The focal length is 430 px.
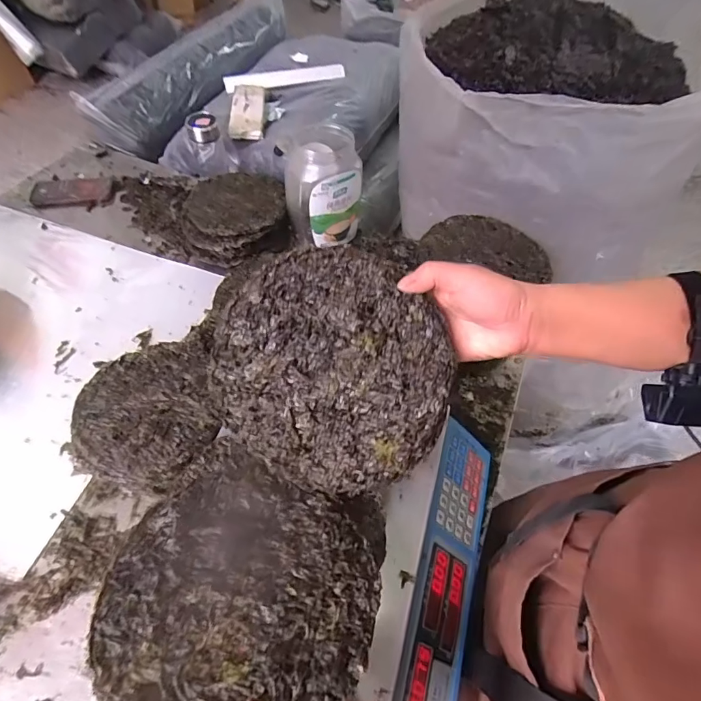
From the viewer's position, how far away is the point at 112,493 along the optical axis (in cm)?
60.1

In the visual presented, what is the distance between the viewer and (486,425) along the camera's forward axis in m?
0.683

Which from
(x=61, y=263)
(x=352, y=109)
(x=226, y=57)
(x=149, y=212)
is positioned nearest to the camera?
(x=61, y=263)

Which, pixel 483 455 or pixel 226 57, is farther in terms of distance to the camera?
pixel 226 57

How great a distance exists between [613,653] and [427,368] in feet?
0.656

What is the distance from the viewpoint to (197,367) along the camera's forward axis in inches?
24.26

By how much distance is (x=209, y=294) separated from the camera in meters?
0.794

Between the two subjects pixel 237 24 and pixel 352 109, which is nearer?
pixel 352 109

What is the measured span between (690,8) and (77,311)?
1.362 metres

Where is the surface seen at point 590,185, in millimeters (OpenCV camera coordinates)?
(379, -260, 681)

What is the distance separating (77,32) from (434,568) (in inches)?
112.07

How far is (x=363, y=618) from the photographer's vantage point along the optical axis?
0.324m

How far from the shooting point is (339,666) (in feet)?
0.971

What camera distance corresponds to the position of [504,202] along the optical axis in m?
0.741

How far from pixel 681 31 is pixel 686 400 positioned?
1.095 m

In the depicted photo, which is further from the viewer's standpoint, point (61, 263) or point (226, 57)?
point (226, 57)

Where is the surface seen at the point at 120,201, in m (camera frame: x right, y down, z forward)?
(-0.504, -0.326, 0.947)

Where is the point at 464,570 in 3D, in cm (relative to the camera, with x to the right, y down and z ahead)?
(12.1, 23.5, 46.1)

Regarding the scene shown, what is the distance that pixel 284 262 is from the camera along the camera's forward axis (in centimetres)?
34.8

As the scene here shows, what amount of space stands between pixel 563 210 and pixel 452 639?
644mm

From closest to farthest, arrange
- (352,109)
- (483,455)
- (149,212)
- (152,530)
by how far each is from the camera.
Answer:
(152,530), (483,455), (149,212), (352,109)

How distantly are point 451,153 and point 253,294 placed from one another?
21.63 inches

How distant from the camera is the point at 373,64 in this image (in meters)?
1.223
